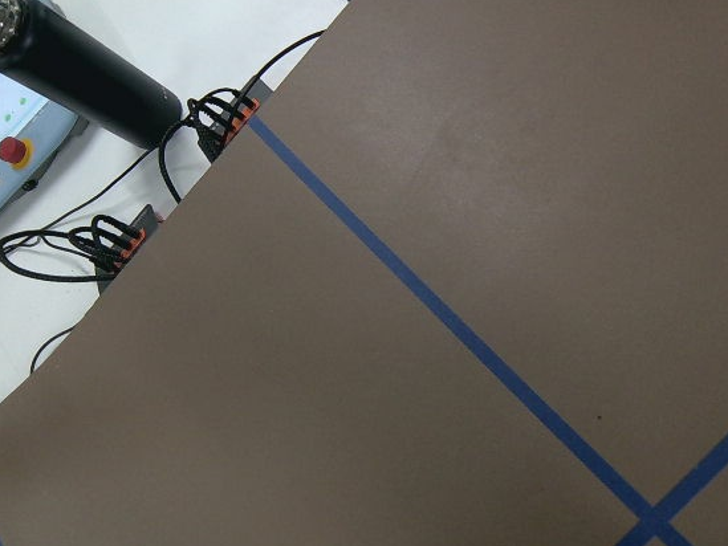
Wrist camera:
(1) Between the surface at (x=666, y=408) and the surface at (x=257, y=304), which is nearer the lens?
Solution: The surface at (x=666, y=408).
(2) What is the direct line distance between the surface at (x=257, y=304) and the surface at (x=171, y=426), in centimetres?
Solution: 11.4 cm.
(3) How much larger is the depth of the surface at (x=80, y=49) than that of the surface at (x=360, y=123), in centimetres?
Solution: 9.2 cm.
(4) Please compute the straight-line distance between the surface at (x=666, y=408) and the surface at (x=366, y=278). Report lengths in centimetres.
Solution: 20.5 cm.
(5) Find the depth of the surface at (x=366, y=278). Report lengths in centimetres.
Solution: 43.2 cm.
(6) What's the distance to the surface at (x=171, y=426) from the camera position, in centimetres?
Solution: 47.0 cm.
